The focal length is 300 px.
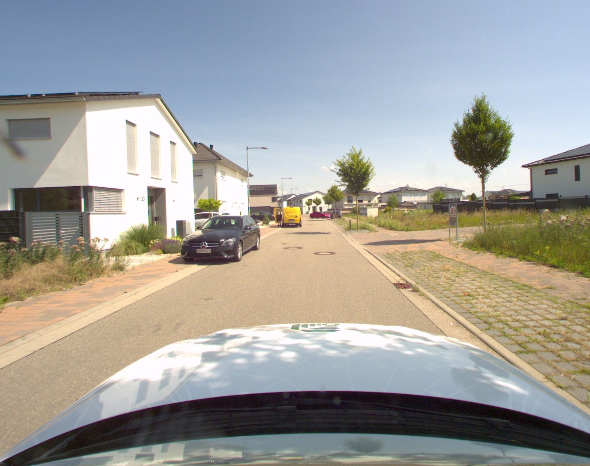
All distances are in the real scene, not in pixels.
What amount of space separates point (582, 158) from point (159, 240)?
42.4 metres

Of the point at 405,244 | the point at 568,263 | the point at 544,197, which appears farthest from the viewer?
the point at 544,197

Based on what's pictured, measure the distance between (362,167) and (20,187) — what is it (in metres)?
17.0

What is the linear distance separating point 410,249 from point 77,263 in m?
9.71

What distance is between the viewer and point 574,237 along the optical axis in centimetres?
684

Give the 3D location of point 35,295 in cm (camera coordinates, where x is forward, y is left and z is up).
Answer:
(584, 475, -112)

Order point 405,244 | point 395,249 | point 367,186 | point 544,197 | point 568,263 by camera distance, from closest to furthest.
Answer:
point 568,263 → point 395,249 → point 405,244 → point 367,186 → point 544,197

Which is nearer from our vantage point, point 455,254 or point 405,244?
point 455,254

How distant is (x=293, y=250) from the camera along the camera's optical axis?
1201 cm

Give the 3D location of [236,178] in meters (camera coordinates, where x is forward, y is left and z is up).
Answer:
(31.14, 6.04, 5.68)

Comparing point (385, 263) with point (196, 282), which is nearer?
point (196, 282)

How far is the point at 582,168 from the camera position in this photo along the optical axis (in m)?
30.8

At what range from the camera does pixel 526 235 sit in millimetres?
8002

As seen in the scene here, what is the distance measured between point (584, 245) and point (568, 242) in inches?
30.8

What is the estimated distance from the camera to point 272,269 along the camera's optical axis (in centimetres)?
799

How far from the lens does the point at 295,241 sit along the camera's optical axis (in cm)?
1561

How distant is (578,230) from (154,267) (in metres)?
11.3

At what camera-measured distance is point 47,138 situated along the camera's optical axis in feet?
35.8

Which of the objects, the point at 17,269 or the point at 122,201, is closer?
the point at 17,269

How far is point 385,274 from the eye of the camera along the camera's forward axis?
7133 millimetres

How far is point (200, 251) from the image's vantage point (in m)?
9.09

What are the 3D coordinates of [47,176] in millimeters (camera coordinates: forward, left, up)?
(11099, 8880, 2028)

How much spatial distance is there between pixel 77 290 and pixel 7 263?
200 centimetres
